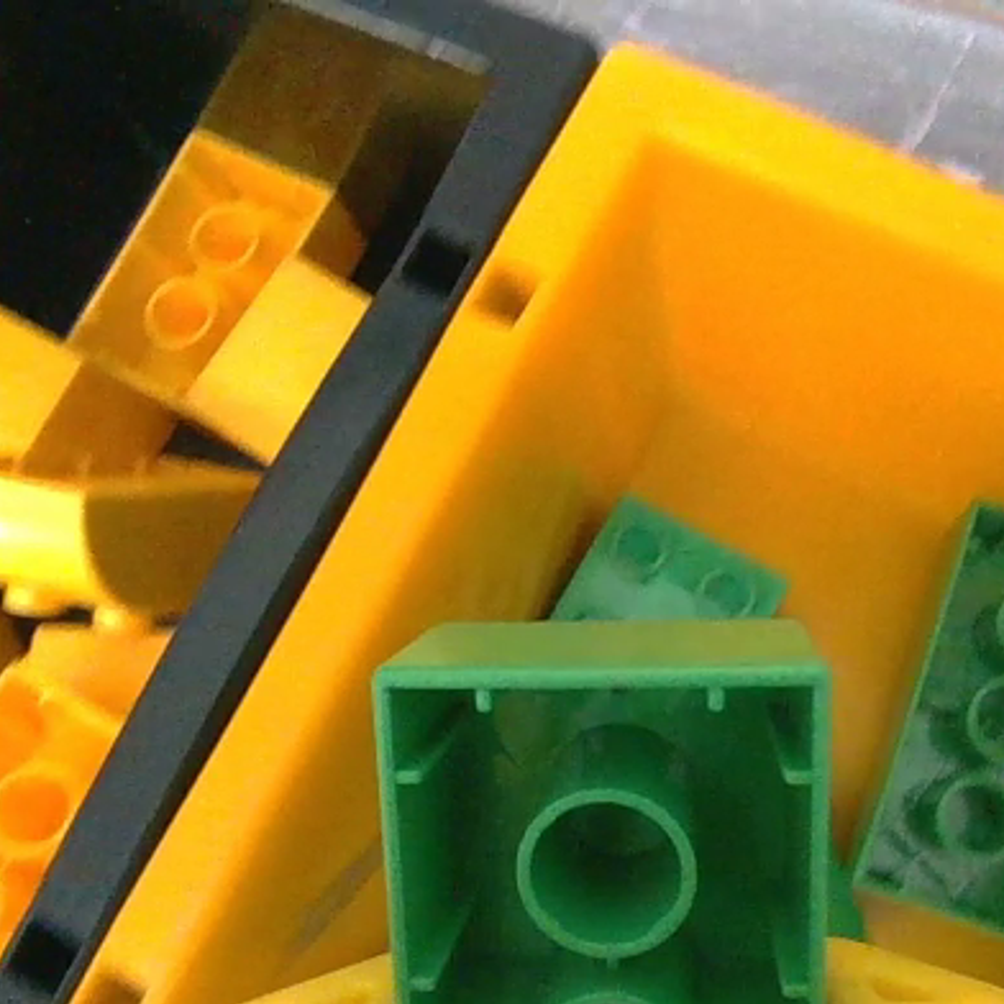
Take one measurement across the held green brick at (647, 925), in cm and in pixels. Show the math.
Physical size ≈ 3.2 cm
Edges: (393, 925), (828, 925)
Size in pixels = 828 - 393 = 435 px
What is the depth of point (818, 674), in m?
0.07
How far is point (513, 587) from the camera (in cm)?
15.2
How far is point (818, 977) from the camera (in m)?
0.07
